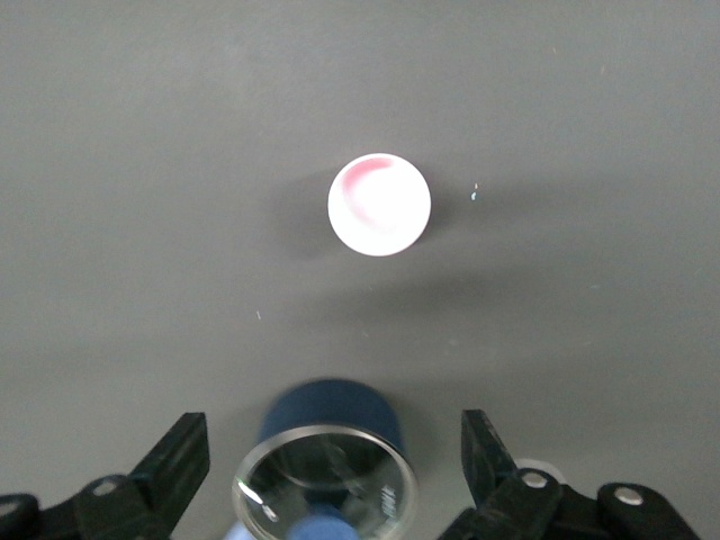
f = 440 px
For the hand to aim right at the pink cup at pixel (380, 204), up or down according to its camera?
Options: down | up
up
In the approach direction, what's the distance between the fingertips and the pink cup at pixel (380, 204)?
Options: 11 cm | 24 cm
24 cm
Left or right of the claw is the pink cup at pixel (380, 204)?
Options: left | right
right
